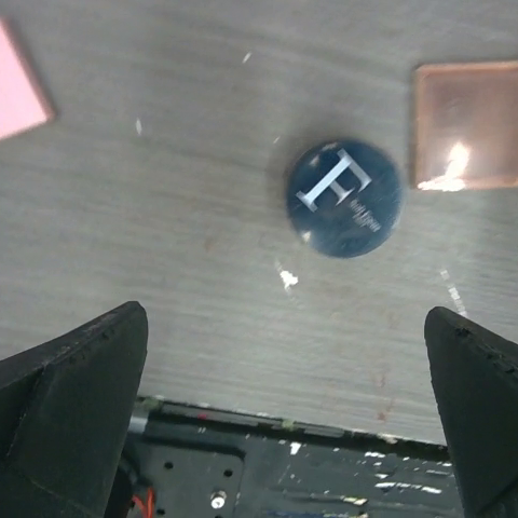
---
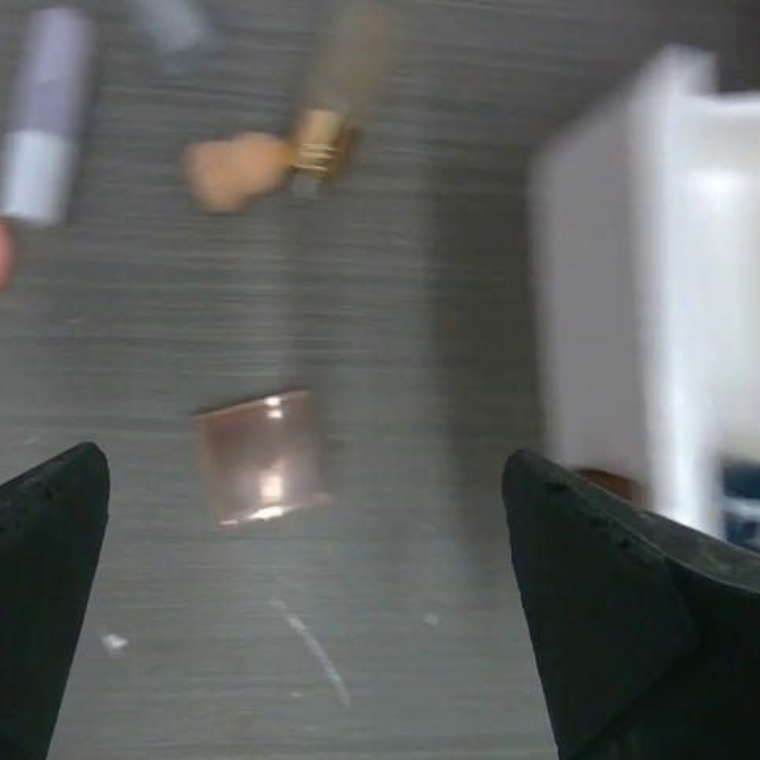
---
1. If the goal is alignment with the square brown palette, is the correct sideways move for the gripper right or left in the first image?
Right.
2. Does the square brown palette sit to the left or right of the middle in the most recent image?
Left.
